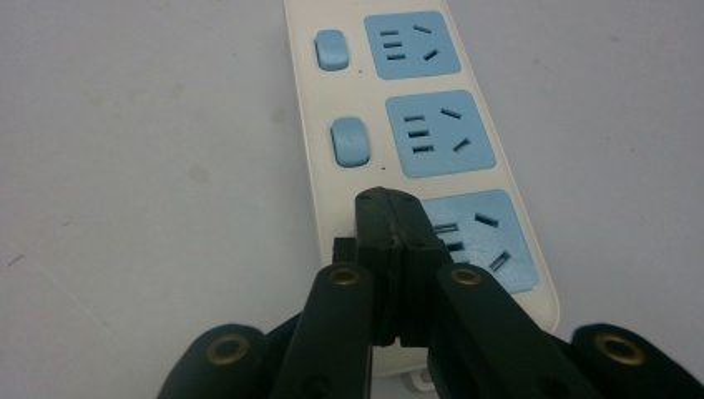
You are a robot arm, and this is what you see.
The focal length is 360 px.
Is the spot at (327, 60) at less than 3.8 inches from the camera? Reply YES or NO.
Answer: NO
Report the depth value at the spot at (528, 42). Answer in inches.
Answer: 7.5 inches
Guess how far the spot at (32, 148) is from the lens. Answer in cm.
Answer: 14.8 centimetres
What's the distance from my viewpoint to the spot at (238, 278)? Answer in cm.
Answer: 13.4 centimetres
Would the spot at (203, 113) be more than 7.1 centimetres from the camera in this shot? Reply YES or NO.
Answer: YES
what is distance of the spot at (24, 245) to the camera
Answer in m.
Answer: 0.133 metres
